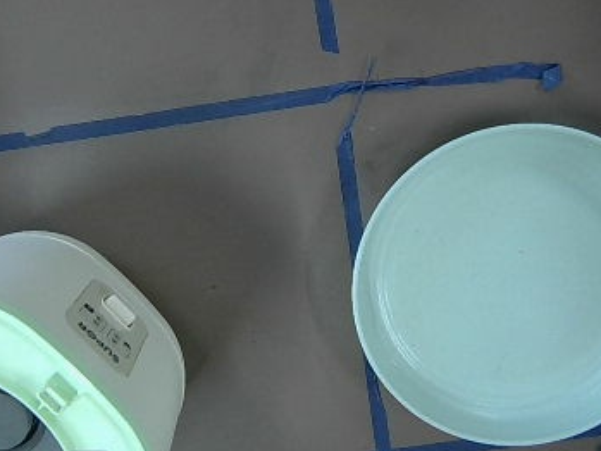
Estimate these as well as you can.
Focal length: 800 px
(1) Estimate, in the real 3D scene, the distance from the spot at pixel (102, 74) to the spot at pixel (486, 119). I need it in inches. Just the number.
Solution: 9.1
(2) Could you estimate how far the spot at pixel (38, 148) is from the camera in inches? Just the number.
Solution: 19.1
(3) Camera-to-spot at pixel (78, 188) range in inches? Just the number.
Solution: 19.4
